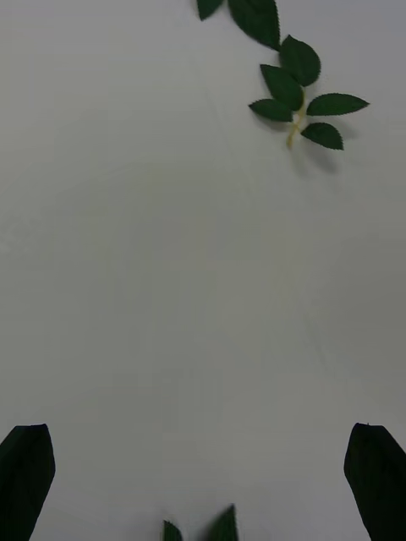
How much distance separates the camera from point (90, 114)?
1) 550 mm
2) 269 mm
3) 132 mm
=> 2)
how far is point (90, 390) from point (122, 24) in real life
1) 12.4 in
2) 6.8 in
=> 1)
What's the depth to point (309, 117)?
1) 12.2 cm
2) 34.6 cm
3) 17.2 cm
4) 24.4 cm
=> 2)
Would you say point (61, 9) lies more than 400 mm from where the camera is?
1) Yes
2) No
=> 2)
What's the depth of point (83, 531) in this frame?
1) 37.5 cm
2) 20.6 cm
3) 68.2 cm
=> 2)
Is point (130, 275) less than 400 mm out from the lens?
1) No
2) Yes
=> 2)
